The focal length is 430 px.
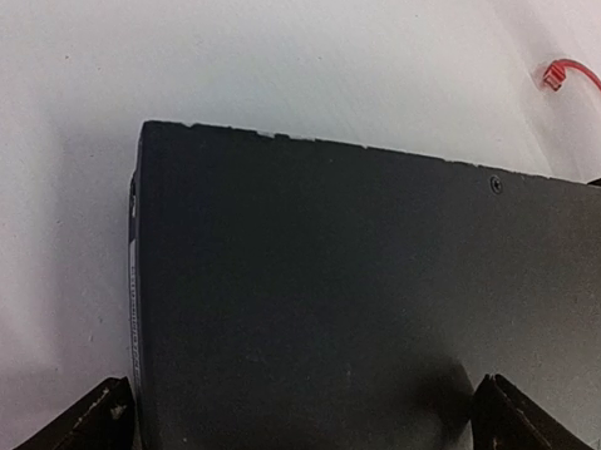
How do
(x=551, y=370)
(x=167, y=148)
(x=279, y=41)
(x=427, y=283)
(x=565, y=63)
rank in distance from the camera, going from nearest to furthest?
(x=167, y=148) → (x=427, y=283) → (x=551, y=370) → (x=279, y=41) → (x=565, y=63)

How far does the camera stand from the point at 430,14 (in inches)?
7.79

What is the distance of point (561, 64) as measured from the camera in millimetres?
267

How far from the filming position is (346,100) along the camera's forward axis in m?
0.157

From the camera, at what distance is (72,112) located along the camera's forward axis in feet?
0.355

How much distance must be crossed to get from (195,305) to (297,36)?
11.8 cm

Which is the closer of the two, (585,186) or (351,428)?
(351,428)

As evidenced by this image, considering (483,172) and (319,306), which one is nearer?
(319,306)

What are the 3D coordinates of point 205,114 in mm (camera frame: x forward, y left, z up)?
(128, 30, 34)

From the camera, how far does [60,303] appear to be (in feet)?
0.325

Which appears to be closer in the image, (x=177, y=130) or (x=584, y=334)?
(x=177, y=130)

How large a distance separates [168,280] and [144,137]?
2.7 cm

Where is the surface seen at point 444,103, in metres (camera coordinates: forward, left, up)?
(0.186, -0.068, 0.056)

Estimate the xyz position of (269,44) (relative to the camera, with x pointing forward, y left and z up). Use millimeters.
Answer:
(145, 12, 65)

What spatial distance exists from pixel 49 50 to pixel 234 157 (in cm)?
7.8

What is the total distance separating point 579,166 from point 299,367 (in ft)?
0.873

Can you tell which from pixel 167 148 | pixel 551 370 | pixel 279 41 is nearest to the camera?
pixel 167 148

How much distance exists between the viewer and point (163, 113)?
0.400 ft

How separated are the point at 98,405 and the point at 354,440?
5.5cm

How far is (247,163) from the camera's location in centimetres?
8.3

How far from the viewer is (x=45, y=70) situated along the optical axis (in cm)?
10.5

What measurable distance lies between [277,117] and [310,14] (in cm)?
5.2

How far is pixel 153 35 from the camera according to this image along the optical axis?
0.124 m
